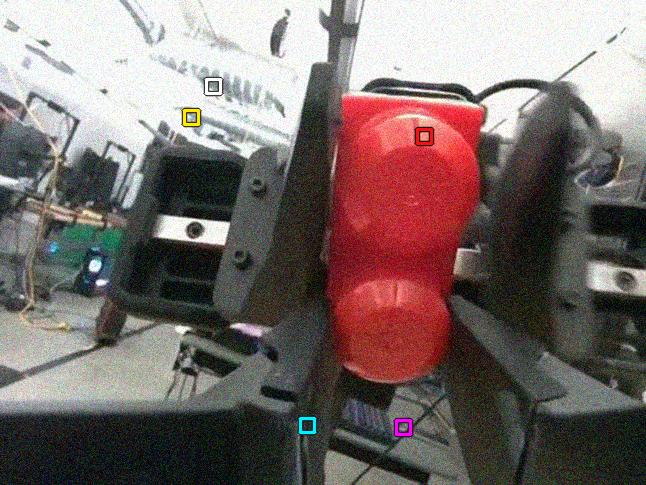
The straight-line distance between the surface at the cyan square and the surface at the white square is 511.4 cm.
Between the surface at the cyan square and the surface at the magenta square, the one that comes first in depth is the surface at the cyan square.
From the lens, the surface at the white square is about 474.8 cm away.
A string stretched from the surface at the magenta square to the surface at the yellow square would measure 471.2 cm.
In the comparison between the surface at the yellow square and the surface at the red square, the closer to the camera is the surface at the red square.
